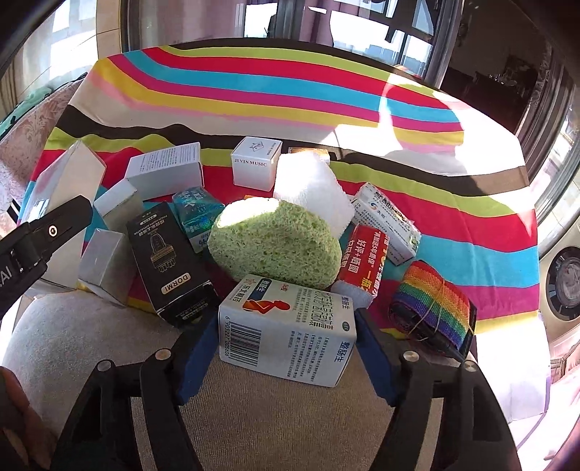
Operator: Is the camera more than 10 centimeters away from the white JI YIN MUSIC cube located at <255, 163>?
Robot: Yes.
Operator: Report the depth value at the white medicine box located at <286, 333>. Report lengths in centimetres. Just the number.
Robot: 9.6
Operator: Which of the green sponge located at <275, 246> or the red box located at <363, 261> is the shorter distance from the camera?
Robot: green sponge
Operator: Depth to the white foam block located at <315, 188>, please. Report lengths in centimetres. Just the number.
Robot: 12.6
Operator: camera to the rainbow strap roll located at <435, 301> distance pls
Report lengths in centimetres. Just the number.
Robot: 13.2
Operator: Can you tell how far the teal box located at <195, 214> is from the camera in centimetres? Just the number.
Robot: 13.5
